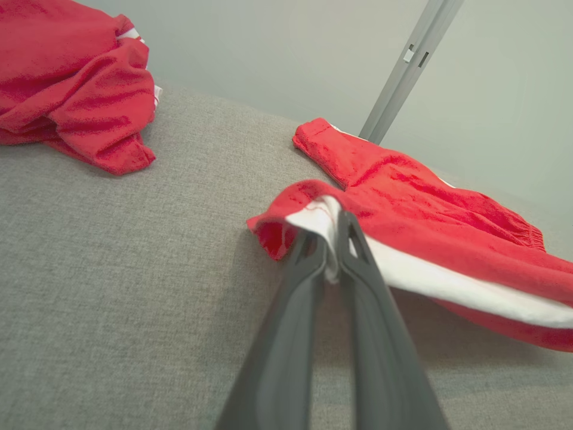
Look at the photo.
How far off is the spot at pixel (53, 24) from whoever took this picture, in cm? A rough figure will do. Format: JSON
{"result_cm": 21}
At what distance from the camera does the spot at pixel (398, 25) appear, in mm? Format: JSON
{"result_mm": 574}
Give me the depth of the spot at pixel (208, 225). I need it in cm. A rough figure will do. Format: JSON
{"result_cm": 21}
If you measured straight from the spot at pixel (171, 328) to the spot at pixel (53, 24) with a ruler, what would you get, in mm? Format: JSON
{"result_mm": 222}
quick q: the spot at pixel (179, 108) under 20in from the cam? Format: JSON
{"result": true}
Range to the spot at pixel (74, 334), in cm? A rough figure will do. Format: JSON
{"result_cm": 14}
